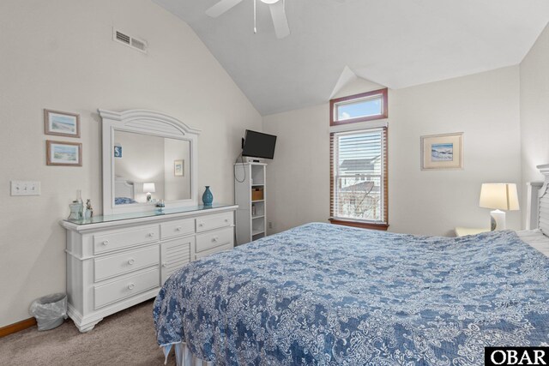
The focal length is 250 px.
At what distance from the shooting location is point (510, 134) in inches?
112

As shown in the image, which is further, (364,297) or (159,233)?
(159,233)

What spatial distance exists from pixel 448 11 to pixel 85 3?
3.71 metres

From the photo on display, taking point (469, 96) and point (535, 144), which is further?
point (469, 96)

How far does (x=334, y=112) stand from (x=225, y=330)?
366 centimetres

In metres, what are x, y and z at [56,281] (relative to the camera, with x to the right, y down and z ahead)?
(-2.08, 0.94, 2.35)

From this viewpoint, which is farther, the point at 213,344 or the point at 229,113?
the point at 229,113

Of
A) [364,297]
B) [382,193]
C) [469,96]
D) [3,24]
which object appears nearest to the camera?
[364,297]

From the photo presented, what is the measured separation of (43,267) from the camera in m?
2.28

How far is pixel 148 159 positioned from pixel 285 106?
8.31 feet

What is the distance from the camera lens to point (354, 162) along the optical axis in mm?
3953

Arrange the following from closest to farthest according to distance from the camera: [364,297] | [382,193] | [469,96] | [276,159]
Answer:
1. [364,297]
2. [469,96]
3. [382,193]
4. [276,159]

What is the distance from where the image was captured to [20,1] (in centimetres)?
217

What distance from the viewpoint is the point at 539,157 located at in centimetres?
229

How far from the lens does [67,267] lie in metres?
2.39

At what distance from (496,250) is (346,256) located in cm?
91

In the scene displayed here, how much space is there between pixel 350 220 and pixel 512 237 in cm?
227

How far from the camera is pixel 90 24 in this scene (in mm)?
2596

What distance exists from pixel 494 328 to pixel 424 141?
299cm

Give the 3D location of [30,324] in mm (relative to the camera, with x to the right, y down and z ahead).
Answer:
(-2162, 1254, 2182)

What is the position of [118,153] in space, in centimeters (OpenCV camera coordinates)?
(-175, -33, 276)

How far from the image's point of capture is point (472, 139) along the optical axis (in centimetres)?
304

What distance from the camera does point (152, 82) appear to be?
10.3ft
